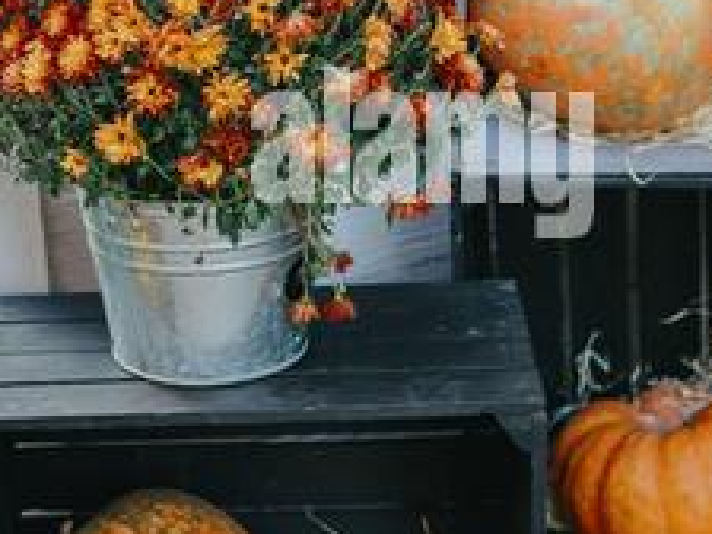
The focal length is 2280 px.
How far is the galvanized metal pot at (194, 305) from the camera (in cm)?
273.2
